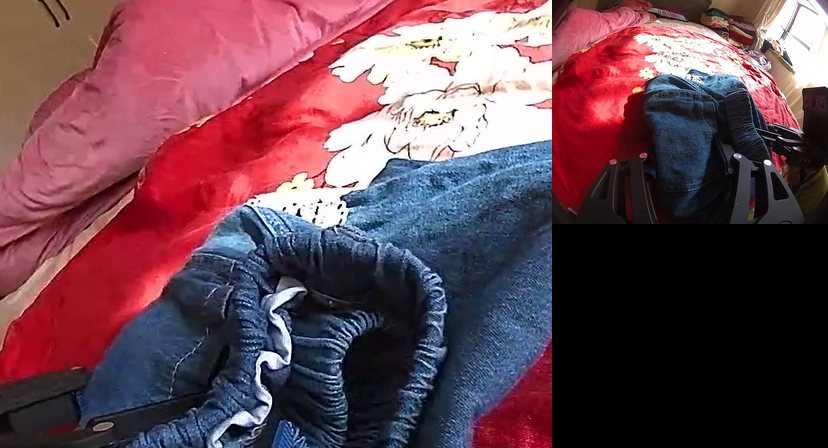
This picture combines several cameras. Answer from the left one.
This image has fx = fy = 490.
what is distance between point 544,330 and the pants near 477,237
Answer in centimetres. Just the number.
4

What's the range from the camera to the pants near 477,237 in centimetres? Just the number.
14

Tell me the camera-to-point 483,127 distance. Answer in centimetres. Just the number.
24

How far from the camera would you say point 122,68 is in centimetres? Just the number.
55

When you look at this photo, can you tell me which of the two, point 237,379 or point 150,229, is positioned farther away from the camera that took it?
point 150,229

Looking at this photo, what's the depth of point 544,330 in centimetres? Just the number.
11

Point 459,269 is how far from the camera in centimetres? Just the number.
13

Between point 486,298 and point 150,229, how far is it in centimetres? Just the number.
33

